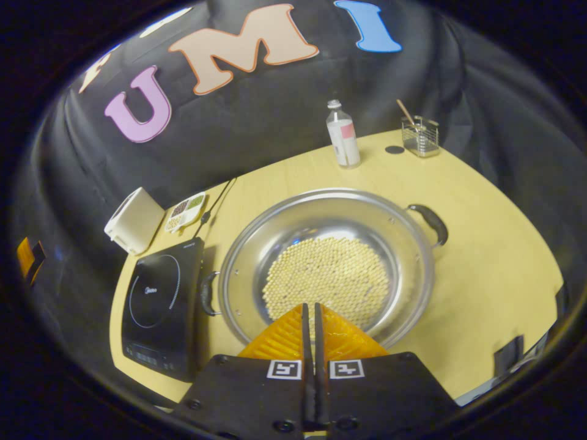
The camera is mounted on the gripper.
depth of the surface at x=223, y=222 relative to the surface at x=255, y=281, how much more
Report lengths in mm. Number only.
Answer:
187
Measure the surface at x=255, y=281 to the surface at x=190, y=227, straight line. Report lengths in mm. Number only.
Answer:
340
Tell which is farther away: the surface at x=190, y=227 or the surface at x=287, y=269.
Answer:
surface at x=190, y=227
distance camera the surface at x=339, y=121
Report lengths in mm. Number only.
Answer:
371
How far away does the surface at x=309, y=201 sit from the point where this was shot? Report lengths in mm. Number only.
Answer:
304
Tell me how far into the scene the surface at x=283, y=222 sits, measured from the camera. Report lengths in mm. Number only.
Answer:
320
Please give distance of the surface at x=309, y=201 from the surface at x=287, y=269. Report lengths in mm. Number only.
Answer:
131
